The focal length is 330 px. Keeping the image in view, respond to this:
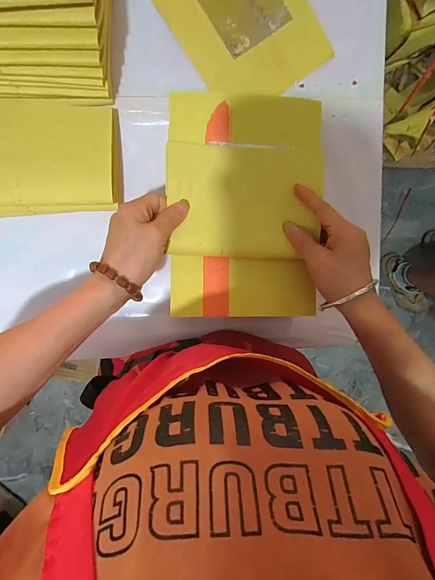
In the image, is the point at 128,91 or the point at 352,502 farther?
the point at 128,91

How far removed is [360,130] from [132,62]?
29.9 cm

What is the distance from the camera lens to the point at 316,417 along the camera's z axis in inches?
7.49

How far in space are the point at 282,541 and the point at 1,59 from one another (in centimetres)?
45.1

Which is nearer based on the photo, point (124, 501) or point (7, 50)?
point (124, 501)

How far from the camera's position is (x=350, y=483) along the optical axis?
0.163 meters

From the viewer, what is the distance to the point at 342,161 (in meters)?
0.446

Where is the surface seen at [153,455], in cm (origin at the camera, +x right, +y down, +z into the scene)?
(-3.2, 8.1, 16.2)

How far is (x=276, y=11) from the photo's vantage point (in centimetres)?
40.1

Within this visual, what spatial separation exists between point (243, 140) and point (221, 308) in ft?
0.576

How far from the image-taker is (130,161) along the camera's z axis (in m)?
0.415

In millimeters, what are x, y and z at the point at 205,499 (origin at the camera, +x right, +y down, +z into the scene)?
(-5, 96, 150)

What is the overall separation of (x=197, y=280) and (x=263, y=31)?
1.049 ft

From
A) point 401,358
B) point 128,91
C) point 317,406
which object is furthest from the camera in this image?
point 128,91

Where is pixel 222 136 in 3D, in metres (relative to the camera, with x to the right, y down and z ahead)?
(0.005, -0.158, 0.341)

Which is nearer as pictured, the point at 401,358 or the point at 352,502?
the point at 352,502

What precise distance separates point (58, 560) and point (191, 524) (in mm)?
60

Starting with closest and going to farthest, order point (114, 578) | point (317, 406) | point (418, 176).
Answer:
point (114, 578) < point (317, 406) < point (418, 176)

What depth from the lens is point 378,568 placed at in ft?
0.453

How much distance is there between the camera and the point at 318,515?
0.500ft

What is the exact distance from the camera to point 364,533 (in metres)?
0.148

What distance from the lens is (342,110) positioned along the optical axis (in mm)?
427

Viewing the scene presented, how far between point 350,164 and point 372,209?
69 millimetres
